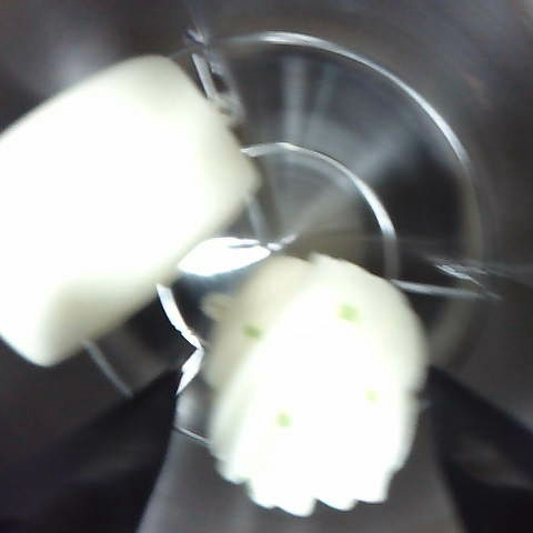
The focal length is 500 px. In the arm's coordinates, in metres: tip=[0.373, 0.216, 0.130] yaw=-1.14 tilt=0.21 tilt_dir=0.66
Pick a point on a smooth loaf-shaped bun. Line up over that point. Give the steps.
Smooth loaf-shaped bun: at (77, 211)
Where the gripper would land: (306, 385)
Error right in the picture ≈ -0.041 m
Error up in the picture ≈ 0.043 m
Picture right, in the arm's axes = (cos(yaw), sin(yaw)) = (cos(-1.14), sin(-1.14)) = (0.418, -0.909)
Picture up, in the arm's axes = (-sin(yaw), cos(yaw)) = (0.909, 0.418)
Move = error right · picture right + error up · picture up = -0.041 · (0.418, -0.909) + 0.043 · (0.909, 0.418) = (0.022, 0.055) m
Target = tip + move = (0.373, 0.216) + (0.022, 0.055) = (0.395, 0.271) m
Distance to move = √(0.022² + 0.055²) = 0.059 m
Already lined up (within 0.02 m)? 0.059 ≥ 0.02, so no
